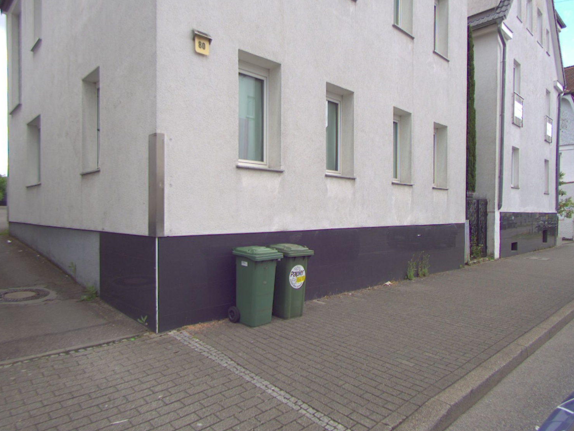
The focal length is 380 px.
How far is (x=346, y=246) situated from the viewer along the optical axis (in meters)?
6.67

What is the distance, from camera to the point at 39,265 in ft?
23.3

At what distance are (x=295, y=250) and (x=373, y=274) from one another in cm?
293

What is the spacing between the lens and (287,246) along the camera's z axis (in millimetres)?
5009

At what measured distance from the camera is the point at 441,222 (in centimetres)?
938

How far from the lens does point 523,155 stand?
1444 cm

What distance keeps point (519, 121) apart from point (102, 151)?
14.0 meters

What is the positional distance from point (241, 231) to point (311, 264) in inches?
58.5

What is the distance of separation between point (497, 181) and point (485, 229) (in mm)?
1552

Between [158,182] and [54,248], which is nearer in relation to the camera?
[158,182]

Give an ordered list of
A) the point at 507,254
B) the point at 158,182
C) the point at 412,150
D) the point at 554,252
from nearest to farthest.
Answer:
the point at 158,182, the point at 412,150, the point at 507,254, the point at 554,252

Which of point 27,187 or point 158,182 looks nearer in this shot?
point 158,182

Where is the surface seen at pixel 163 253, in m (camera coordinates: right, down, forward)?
(-1.40, 0.41, 4.24)

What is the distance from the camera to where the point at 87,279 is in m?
5.91

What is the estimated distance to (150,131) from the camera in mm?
4305

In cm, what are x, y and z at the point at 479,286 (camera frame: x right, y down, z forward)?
(367, 131, 760)

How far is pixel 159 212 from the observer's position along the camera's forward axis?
13.7 feet

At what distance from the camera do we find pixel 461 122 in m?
10.1

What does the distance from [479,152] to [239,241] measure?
10756 mm

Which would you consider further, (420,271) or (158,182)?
(420,271)

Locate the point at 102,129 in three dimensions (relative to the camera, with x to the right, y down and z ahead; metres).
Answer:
(-2.65, -1.19, 5.34)

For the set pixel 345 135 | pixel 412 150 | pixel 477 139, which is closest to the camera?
pixel 345 135

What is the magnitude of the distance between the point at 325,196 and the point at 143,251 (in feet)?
10.0
